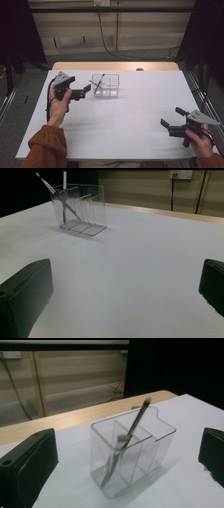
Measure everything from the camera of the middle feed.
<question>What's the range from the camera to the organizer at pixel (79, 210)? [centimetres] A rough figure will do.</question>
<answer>34 cm</answer>
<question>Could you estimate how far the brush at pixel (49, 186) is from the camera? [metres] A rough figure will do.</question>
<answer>0.36 m</answer>
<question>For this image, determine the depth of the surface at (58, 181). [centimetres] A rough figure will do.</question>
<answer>105 cm</answer>
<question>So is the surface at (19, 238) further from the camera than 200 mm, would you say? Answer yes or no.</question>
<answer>yes</answer>
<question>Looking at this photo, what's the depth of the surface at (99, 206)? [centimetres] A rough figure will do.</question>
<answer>35 cm</answer>
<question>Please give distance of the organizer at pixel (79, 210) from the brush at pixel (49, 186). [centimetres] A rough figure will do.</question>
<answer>10 cm</answer>
